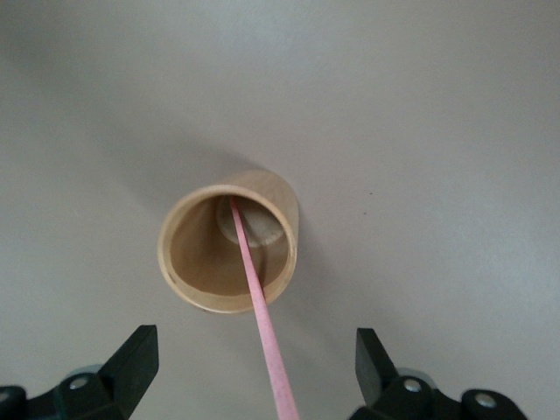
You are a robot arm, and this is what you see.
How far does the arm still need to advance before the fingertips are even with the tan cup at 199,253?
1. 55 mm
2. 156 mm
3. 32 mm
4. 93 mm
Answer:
4
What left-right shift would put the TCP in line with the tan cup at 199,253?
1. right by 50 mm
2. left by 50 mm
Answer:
2
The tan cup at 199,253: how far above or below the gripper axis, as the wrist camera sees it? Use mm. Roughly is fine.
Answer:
up by 18 mm
